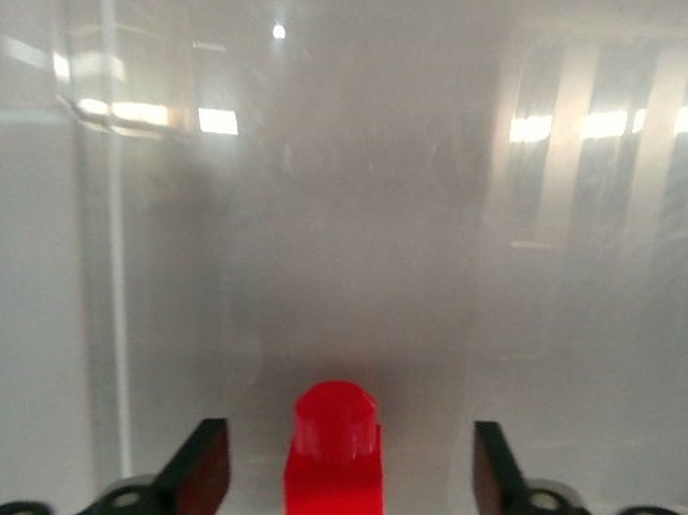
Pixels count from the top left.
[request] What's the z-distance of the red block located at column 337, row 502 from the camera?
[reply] Roughly 159 mm.
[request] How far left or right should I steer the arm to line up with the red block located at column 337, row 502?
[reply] Left: 3 mm.
